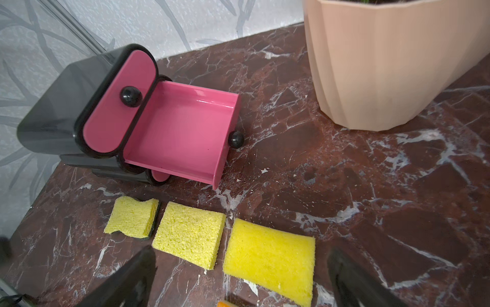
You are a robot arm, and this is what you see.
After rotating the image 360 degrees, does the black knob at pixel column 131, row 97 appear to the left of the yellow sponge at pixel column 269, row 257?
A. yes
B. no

A

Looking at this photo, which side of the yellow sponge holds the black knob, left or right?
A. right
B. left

B

